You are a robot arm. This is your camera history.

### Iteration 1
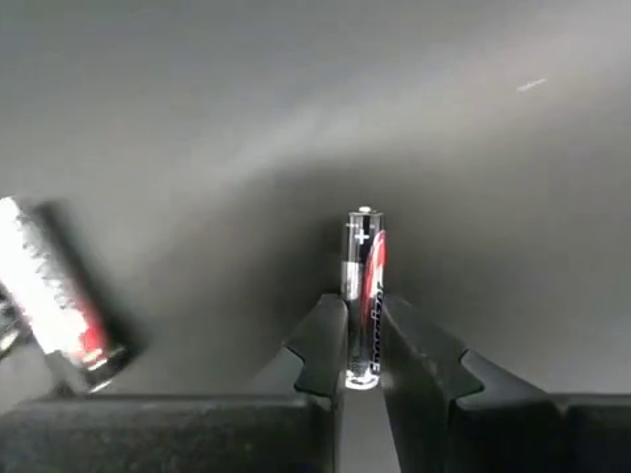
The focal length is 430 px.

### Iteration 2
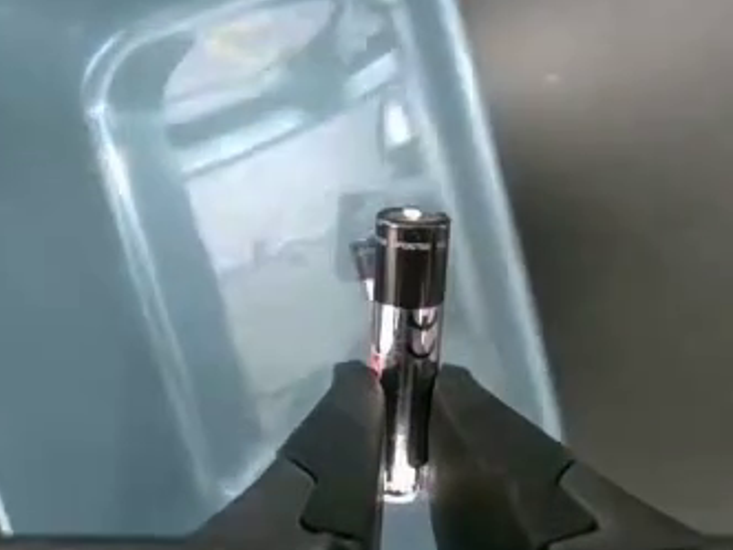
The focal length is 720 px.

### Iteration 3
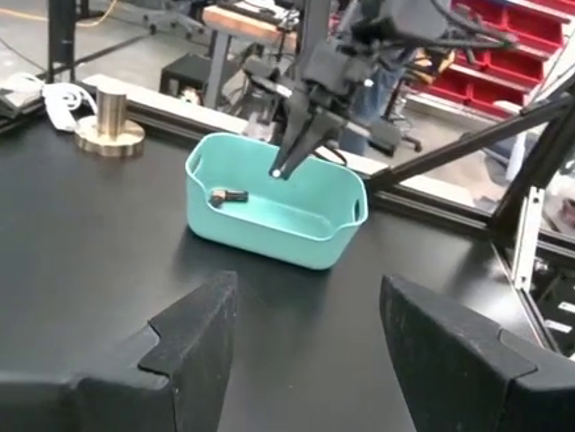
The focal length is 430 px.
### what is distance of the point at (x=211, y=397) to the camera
3.1 inches

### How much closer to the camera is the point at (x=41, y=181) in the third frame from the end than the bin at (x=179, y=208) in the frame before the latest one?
5.1 inches

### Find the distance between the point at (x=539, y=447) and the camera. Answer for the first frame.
1.5 inches

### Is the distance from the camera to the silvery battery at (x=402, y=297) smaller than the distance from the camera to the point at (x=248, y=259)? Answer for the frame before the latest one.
yes

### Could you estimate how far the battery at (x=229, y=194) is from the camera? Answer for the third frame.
24.2 inches

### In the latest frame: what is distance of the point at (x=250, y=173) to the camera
25.2 inches

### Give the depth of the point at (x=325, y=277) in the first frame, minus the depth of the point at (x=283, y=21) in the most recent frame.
-84.7 inches

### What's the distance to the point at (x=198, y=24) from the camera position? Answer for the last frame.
180.5 inches

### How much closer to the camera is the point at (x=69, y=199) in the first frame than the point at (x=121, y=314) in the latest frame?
10.9 inches

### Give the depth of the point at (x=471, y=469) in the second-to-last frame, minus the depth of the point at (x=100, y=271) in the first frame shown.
-1.8 inches

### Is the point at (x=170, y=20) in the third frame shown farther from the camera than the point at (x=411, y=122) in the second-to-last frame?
yes

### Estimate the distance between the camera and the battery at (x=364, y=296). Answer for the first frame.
4.2 inches

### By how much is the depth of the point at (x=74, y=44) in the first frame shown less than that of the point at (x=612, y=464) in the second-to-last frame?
5.0 inches

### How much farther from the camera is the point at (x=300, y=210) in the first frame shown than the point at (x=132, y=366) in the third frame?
2.5 inches

